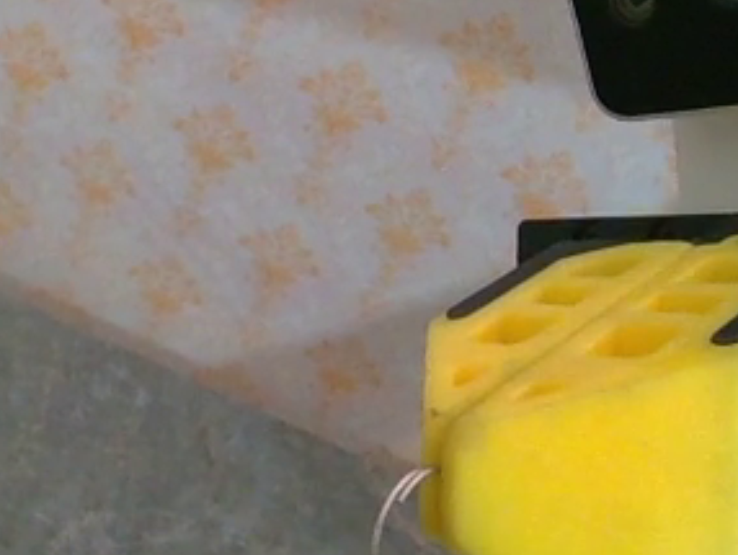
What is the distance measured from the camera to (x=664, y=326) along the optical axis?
129 millimetres

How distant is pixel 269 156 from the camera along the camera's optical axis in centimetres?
68.1

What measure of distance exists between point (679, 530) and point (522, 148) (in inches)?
21.42

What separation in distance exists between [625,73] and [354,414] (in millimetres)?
596

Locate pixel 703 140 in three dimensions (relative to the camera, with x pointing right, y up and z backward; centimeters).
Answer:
(6.3, 2.6, -19.8)

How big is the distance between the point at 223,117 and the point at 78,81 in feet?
0.35

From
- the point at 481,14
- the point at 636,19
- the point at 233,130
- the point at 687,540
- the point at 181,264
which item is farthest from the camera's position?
the point at 181,264

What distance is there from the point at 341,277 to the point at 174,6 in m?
0.21

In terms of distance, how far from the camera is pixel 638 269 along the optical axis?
5.92 inches

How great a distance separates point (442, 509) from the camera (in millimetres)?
117

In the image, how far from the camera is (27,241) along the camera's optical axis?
75.1 cm

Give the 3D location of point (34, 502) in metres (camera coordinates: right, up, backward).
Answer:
(-0.192, -0.129, -0.570)

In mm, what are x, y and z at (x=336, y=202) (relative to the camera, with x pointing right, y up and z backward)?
(-23, 51, -687)

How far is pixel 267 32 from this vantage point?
644mm

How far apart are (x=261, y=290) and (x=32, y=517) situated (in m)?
0.24

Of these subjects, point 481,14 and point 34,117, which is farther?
point 34,117

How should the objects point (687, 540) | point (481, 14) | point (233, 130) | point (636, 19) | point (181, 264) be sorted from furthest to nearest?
1. point (181, 264)
2. point (233, 130)
3. point (481, 14)
4. point (636, 19)
5. point (687, 540)

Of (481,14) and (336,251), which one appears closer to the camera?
(481,14)

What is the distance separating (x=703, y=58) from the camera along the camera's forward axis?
0.17 meters

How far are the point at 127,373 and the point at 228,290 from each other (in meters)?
0.10

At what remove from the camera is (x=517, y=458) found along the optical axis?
0.12 metres

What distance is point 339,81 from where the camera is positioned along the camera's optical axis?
65.0 cm

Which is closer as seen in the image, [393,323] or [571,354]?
[571,354]
